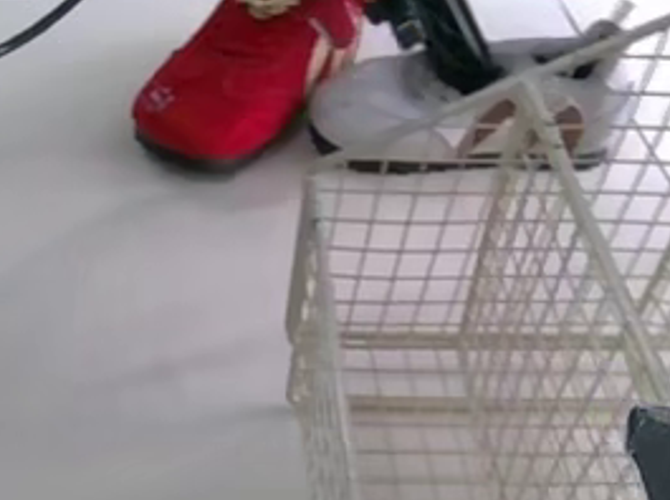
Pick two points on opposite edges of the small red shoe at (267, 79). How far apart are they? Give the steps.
Actual size ~ 6.6 cm
Endpoints: (208, 24), (301, 110)
Size in pixels = sqrt((301 - 208)**2 + (110 - 24)**2) = 127 px
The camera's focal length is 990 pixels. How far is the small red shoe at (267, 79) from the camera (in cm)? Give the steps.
Depth = focal length * actual size / size in pixels = 990 * 6.6 / 127 = 51.4 cm
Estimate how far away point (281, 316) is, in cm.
42.9
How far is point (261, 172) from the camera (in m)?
0.495
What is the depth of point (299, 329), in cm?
36.4
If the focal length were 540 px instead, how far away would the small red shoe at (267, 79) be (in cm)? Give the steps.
Depth = focal length * actual size / size in pixels = 540 * 6.6 / 127 = 28.1 cm
